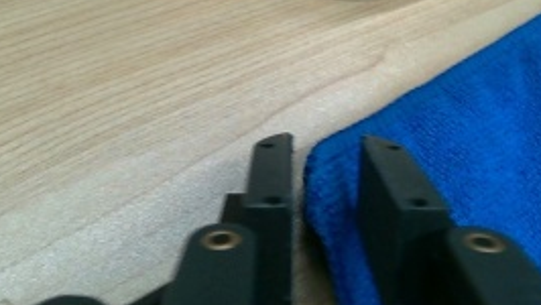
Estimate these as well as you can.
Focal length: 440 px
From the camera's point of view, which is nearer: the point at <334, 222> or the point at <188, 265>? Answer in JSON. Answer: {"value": "point at <188, 265>"}
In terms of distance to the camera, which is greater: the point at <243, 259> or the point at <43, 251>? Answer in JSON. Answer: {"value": "point at <43, 251>"}
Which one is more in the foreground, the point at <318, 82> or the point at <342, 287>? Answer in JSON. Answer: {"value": "point at <342, 287>"}
